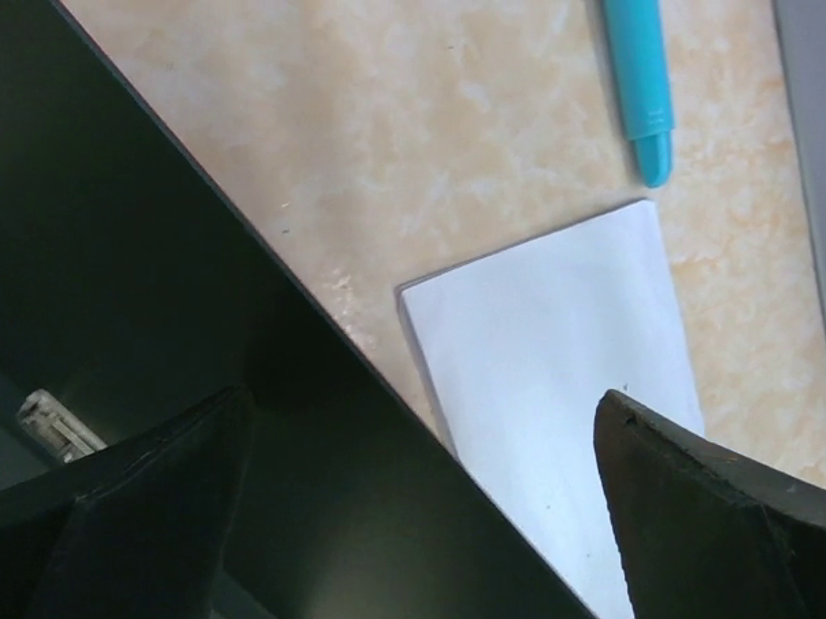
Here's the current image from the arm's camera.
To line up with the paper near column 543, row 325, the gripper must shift right.
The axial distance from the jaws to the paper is 17.7 cm.
